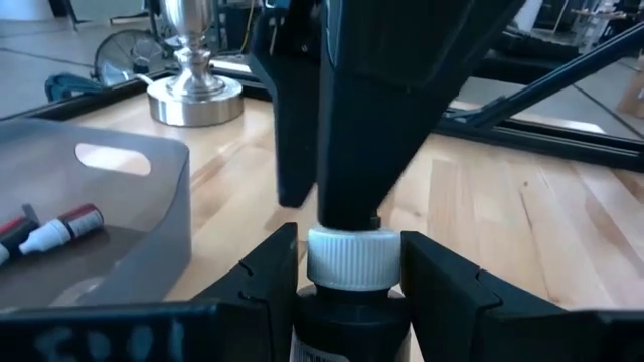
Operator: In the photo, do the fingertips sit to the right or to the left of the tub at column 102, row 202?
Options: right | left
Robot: right
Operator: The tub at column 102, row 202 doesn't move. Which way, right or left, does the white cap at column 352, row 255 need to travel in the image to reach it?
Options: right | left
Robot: left
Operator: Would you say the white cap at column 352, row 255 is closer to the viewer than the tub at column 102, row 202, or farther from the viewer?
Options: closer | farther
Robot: closer
